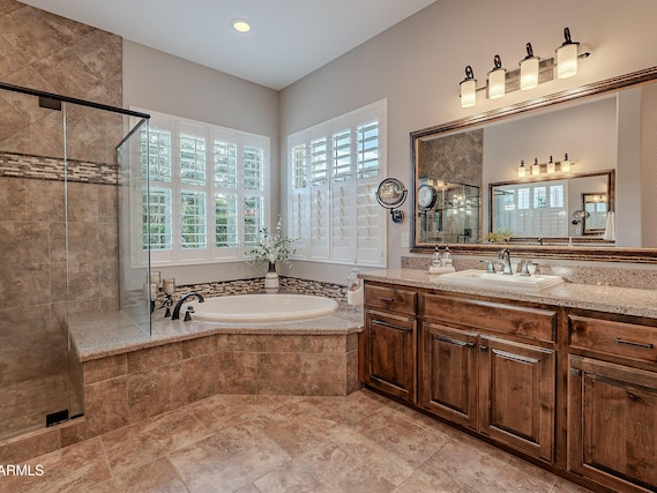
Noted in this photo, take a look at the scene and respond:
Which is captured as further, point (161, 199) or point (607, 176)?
point (161, 199)

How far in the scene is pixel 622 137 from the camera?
188cm

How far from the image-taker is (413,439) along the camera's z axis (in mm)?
2033

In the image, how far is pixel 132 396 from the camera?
2.22 meters

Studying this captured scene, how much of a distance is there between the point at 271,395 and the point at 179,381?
677mm

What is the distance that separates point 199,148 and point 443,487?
3.62 meters

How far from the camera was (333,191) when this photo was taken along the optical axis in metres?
3.65

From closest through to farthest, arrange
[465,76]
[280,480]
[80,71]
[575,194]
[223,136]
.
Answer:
[280,480] → [575,194] → [465,76] → [80,71] → [223,136]

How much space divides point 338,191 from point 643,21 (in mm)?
2464

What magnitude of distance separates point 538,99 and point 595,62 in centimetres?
32

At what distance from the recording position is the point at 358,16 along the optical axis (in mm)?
2902

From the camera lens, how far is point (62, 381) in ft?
8.13

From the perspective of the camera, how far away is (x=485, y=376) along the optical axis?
1.89 meters

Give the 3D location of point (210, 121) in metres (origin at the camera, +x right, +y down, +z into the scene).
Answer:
(-1.32, -1.39, 3.77)

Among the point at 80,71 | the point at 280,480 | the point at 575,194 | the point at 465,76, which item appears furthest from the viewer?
the point at 80,71

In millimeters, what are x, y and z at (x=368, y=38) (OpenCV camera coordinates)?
(388, -1998, 3233)

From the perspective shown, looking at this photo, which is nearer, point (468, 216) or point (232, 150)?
point (468, 216)

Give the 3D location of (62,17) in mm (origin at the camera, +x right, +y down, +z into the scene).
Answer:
(-2303, -1984, 2933)

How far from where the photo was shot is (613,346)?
1458 mm

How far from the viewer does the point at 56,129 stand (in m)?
2.88

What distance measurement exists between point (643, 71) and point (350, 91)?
2.30 meters

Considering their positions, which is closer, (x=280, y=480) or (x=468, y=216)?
(x=280, y=480)

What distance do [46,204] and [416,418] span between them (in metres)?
3.36
